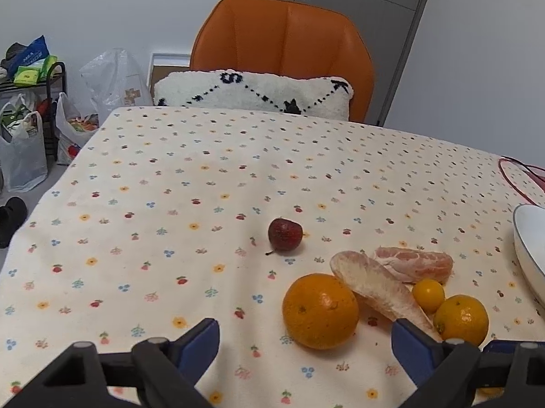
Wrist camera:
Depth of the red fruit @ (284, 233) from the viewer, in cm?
The depth is 24.0 centimeters.
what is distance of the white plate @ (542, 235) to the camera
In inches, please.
The depth is 14.0 inches.
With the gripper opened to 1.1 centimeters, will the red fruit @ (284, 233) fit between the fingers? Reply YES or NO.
NO.
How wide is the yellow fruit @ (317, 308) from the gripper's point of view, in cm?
Looks like 4.2 centimeters.
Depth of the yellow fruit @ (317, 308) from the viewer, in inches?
Looks like 7.0 inches.
